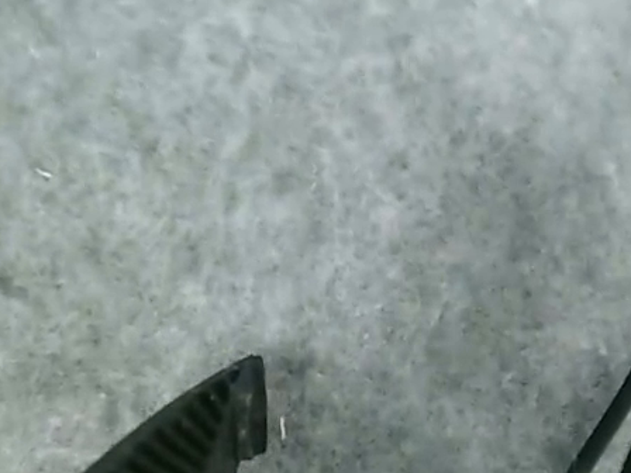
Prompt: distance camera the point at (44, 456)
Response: 120 millimeters.

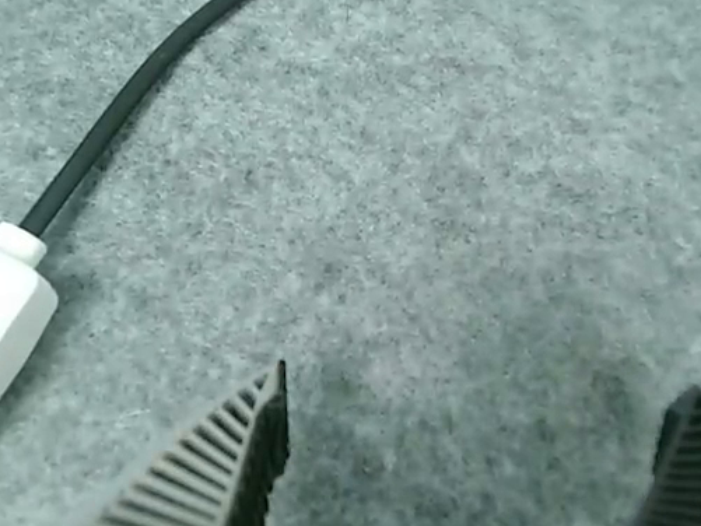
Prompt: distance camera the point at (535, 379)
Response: 163 millimeters.

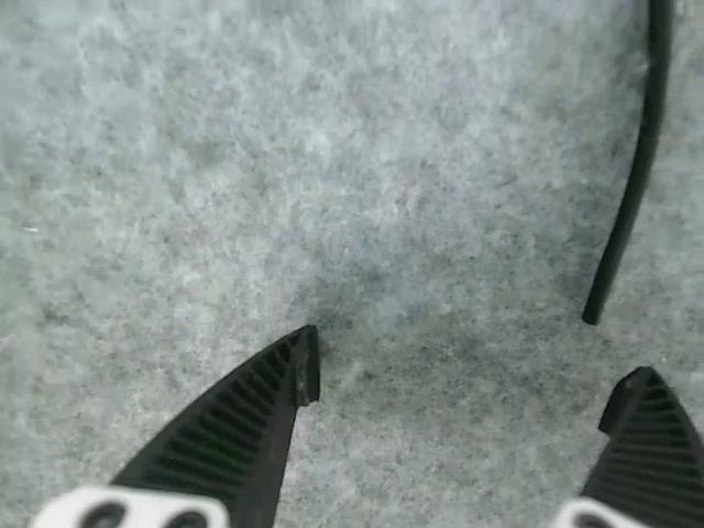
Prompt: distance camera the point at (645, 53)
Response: 110 millimeters.

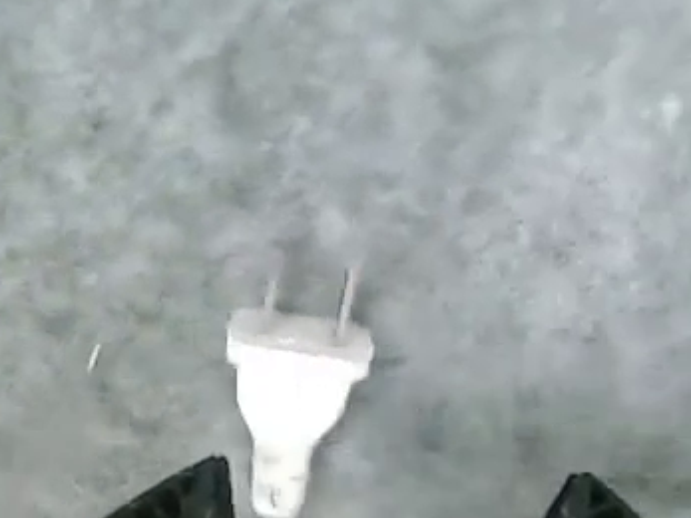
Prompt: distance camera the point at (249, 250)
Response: 154 millimeters.

